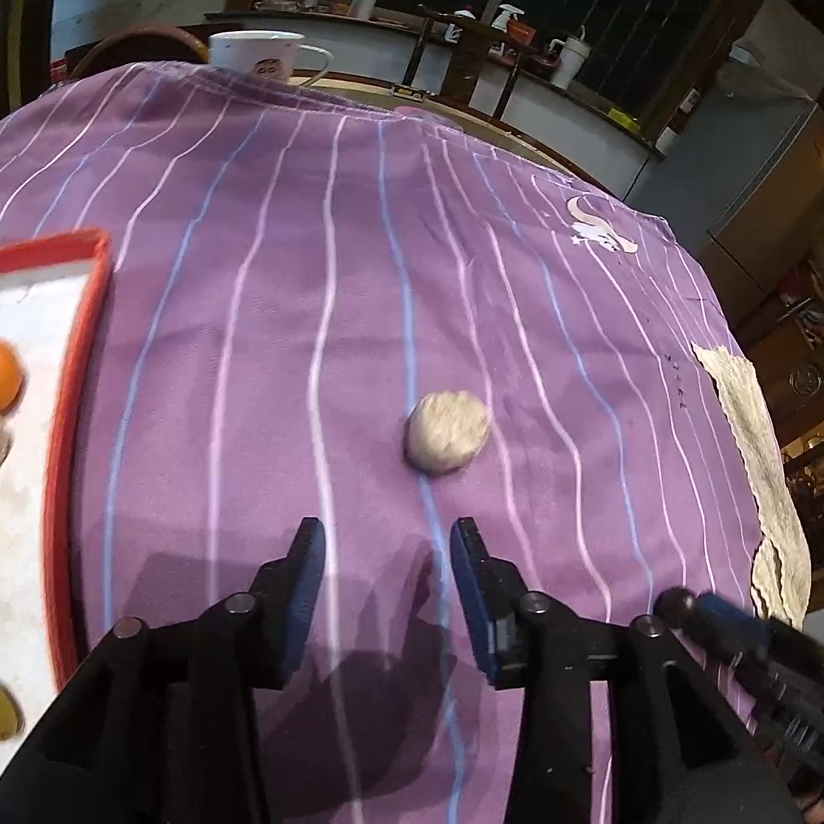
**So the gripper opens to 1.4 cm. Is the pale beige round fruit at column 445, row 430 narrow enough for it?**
no

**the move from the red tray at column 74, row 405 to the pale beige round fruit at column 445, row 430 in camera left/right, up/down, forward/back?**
14.9 cm to the right, 1.0 cm down, 3.1 cm forward

